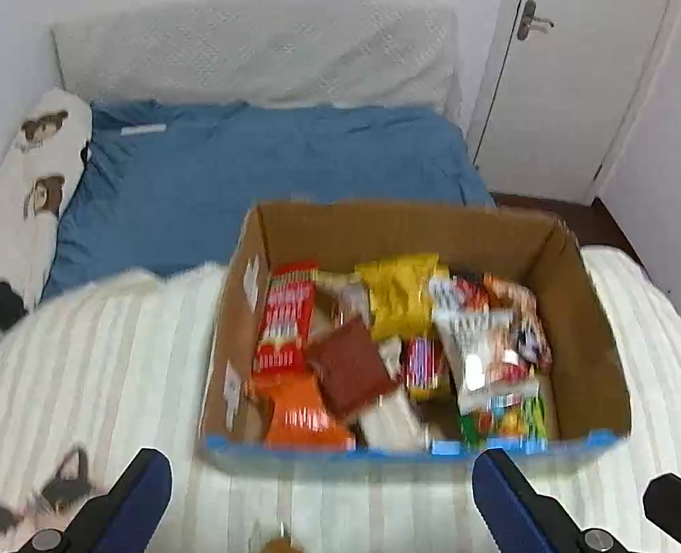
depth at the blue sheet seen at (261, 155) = 145 cm.
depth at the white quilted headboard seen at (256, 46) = 151 cm.
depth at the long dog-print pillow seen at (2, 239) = 81 cm.
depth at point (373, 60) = 168 cm.
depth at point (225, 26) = 141 cm.
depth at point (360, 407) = 35 cm.
